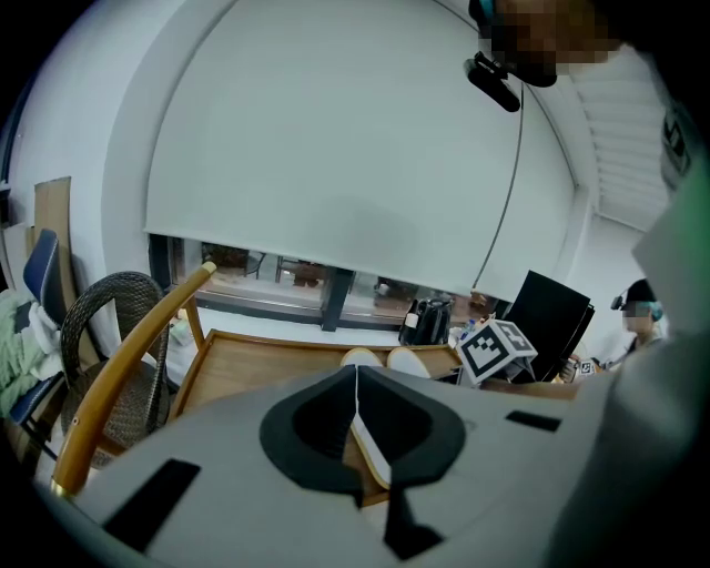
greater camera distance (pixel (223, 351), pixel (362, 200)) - Pixel (362, 200).
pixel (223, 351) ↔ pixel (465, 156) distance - 113.7 cm.
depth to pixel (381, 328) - 100.4 cm.
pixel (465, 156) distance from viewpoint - 60.4 cm.
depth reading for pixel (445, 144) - 56.4 cm.
